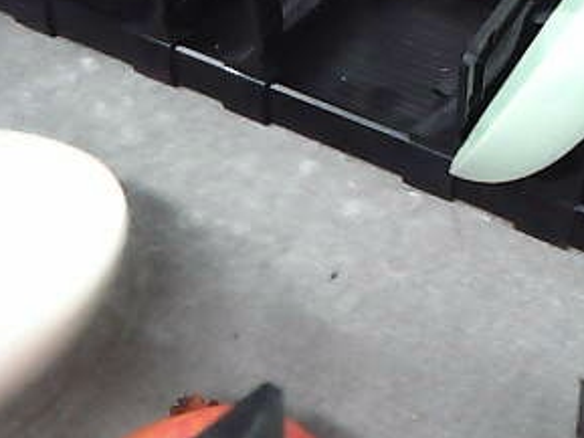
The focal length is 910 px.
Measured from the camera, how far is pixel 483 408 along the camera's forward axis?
0.316 meters

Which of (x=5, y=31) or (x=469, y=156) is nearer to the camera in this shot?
(x=469, y=156)

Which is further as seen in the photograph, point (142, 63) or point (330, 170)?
point (142, 63)

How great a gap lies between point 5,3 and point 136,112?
9.8cm

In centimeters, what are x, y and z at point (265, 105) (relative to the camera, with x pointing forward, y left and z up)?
(40.0, 1.1, 4.9)

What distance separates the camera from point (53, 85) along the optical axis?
443 millimetres

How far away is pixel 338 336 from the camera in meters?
0.342

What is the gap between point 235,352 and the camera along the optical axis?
1.133 ft

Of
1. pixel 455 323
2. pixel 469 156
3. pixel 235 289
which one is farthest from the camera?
pixel 235 289

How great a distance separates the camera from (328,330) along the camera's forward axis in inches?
13.55

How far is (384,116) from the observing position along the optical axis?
39.3cm

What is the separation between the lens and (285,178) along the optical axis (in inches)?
15.38

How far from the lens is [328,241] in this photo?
1.208 ft

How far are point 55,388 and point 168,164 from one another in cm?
10.6

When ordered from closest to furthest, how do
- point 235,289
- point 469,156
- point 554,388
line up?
1. point 469,156
2. point 554,388
3. point 235,289

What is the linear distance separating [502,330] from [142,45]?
0.685 ft

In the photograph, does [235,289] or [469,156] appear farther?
[235,289]

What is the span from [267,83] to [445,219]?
96 millimetres

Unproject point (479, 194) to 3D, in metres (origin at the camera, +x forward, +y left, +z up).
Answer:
(0.358, -0.075, 0.010)

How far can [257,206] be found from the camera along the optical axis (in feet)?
1.260

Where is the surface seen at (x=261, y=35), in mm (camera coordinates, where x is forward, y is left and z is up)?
(372, 12, 74)

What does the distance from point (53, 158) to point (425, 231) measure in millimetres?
151

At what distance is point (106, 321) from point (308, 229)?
0.276 ft
